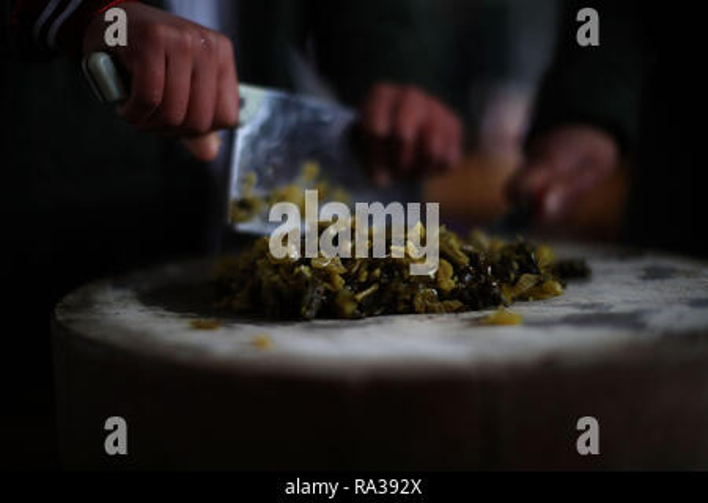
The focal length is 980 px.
Input: From this photo, how wide is the cleaver?
a) 6.3 cm
b) 21.9 cm
c) 40.6 cm
d) 11.8 cm
Output: d
Input: Which one is more distant from the lens: the cleaver or the pile of chopped vegetable?
a) the pile of chopped vegetable
b) the cleaver
Output: b
Input: How far should the jaws open to grab the white knife handle at (120, 90)?
a) 0.8 cm
b) 2.9 cm
c) 1.5 cm
d) 0.4 cm
Output: b
Input: Depth reading at the white knife handle at (120, 90)?
a) 63.5 cm
b) 40.0 cm
Output: a
Input: How long is the white knife handle at (120, 90) in actual size?
a) 6.4 cm
b) 11.5 cm
Output: b
